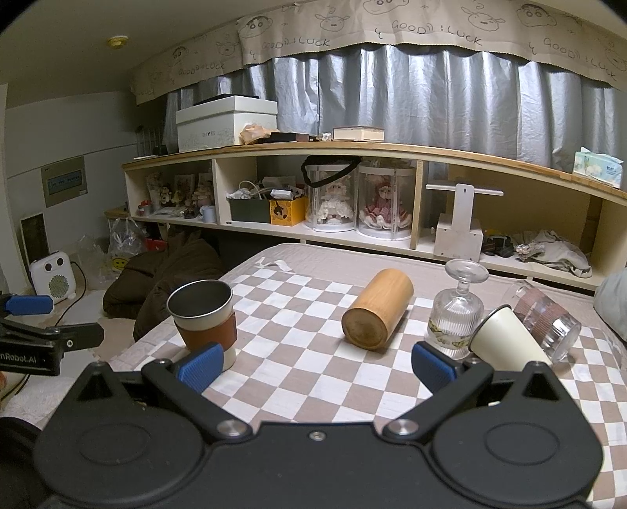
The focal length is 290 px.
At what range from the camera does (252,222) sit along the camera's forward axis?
1.02 meters

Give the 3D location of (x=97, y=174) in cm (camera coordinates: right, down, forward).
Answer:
(-170.9, -74.0, 166.0)

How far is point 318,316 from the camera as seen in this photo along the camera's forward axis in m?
0.46

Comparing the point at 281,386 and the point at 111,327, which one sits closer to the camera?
the point at 281,386

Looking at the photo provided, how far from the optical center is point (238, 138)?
870 mm

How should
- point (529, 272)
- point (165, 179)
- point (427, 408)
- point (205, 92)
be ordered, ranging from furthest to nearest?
point (165, 179) → point (205, 92) → point (529, 272) → point (427, 408)

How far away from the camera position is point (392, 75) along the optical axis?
835mm

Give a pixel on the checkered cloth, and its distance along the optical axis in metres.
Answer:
[314, 376], 0.345 metres

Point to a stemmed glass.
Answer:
[457, 313]

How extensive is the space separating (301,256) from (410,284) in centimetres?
39.4

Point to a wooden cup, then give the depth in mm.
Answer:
(378, 315), 354 mm

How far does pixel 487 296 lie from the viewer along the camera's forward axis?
0.55 metres

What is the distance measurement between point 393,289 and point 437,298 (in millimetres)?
65

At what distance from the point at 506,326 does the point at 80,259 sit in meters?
1.52

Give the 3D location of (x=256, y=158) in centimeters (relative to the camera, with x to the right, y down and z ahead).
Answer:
(-27.0, -47.4, 114.3)

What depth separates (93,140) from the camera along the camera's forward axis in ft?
5.04

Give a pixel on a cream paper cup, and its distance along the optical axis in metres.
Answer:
(506, 343), 0.293 metres

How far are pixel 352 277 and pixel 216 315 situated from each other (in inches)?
15.40

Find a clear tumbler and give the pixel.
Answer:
(547, 323)

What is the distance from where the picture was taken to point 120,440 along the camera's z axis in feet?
0.14

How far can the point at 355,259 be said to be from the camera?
0.75 meters

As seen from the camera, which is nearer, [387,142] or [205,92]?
[387,142]
